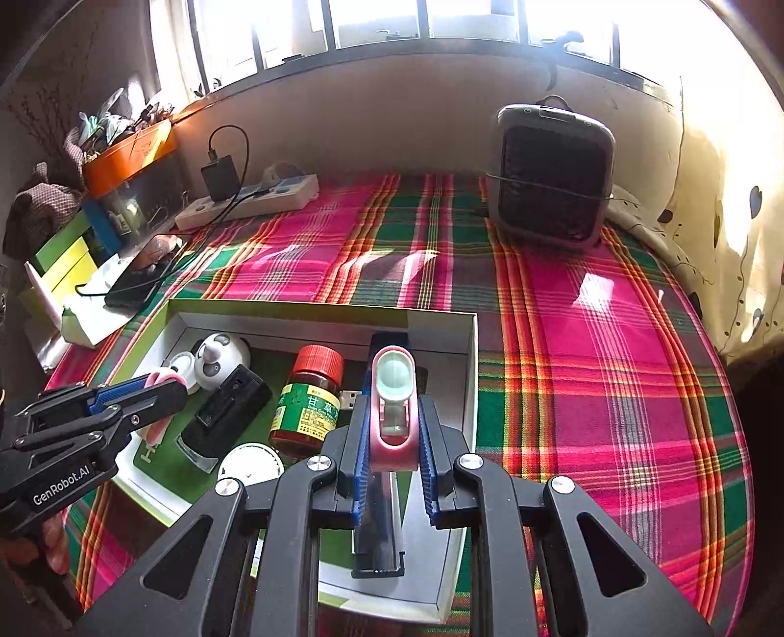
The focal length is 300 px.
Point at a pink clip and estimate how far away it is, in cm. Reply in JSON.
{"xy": [396, 412], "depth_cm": 10.7}
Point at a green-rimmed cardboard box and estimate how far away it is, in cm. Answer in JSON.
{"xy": [156, 476], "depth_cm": 13.6}
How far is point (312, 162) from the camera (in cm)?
44.3
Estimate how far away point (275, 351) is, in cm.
20.1
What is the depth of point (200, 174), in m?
0.491
